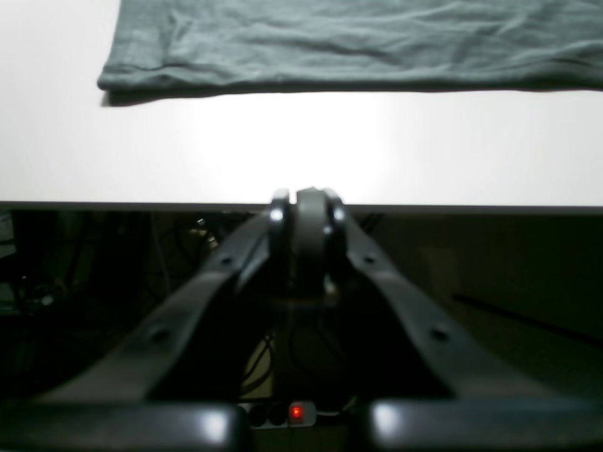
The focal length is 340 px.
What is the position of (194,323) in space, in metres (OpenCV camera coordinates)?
(-0.021, 0.019, 0.065)

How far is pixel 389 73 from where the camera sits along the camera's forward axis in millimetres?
191

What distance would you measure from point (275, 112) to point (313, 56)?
0.042 meters

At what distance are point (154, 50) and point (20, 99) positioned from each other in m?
0.078

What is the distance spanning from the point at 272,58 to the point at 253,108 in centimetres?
3.3

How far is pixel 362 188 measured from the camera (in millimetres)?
166

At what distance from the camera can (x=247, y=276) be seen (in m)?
0.084

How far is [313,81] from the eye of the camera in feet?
0.614

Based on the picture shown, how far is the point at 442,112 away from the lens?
185 mm

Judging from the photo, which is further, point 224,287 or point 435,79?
point 435,79

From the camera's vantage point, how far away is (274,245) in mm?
94

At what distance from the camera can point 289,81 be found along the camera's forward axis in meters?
0.187

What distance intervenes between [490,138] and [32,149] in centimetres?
23.7

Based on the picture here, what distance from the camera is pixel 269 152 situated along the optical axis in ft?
0.568

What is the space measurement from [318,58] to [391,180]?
0.083m

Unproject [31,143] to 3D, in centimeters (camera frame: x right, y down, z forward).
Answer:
(-13.9, -4.3, 17.6)

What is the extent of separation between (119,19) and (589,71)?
27.3cm

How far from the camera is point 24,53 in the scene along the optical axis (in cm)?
20.1

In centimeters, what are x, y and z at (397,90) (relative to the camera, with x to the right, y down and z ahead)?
(5.3, -7.5, 19.0)

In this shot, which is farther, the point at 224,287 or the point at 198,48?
the point at 198,48
